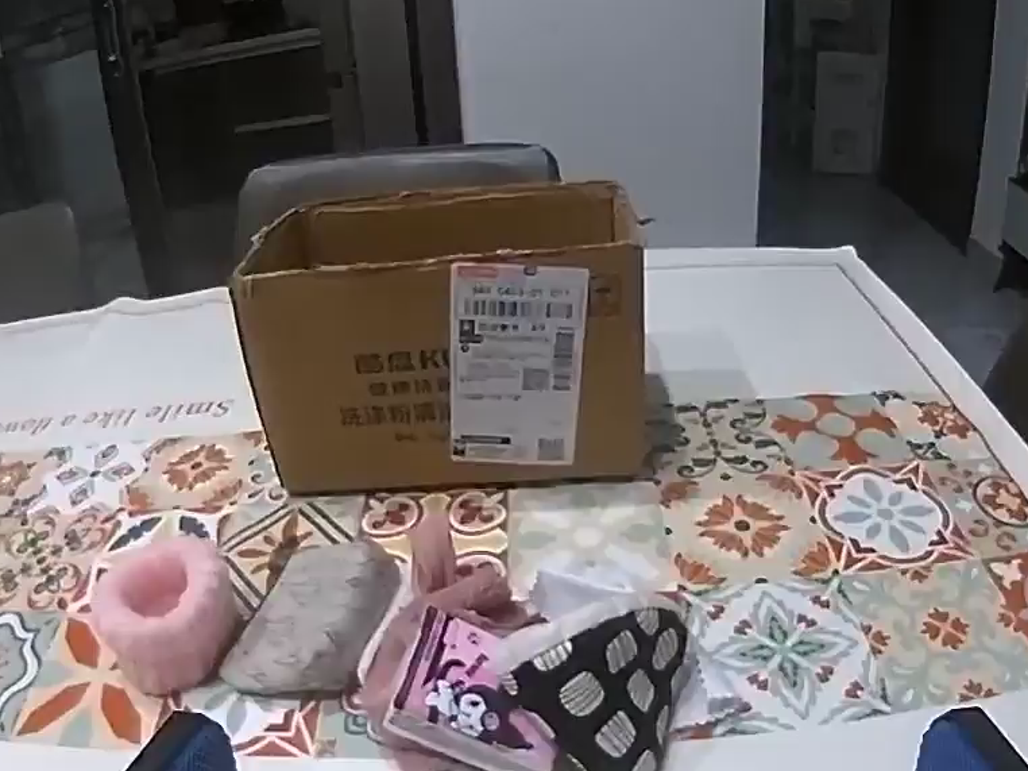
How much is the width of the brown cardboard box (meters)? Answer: About 0.228 meters.
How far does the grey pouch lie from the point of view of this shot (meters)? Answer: About 0.391 meters.
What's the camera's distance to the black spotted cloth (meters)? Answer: About 0.317 meters.
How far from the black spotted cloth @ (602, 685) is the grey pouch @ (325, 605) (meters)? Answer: About 0.152 meters.
